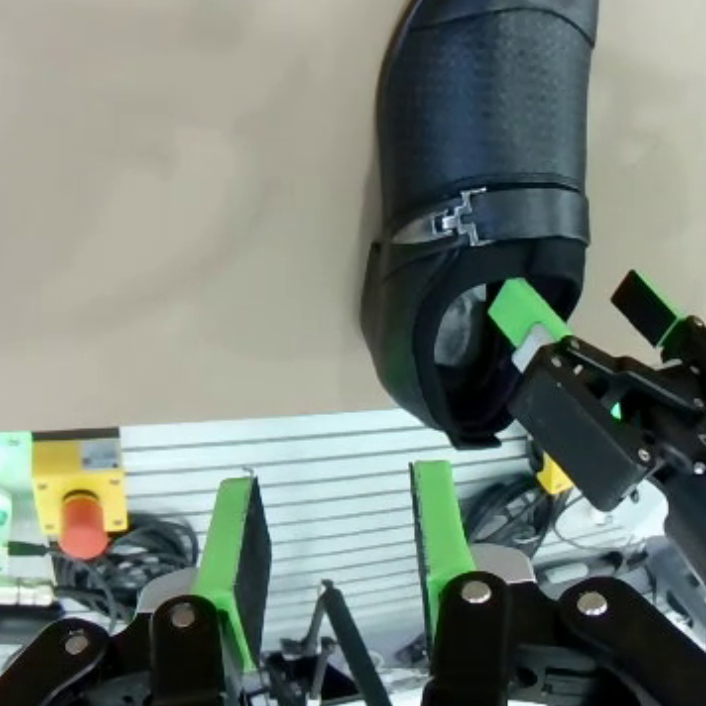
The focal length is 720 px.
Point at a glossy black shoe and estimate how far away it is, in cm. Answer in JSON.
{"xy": [484, 145], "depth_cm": 29.7}
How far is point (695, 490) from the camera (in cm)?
24.2
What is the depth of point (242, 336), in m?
0.390
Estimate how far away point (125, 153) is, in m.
0.312
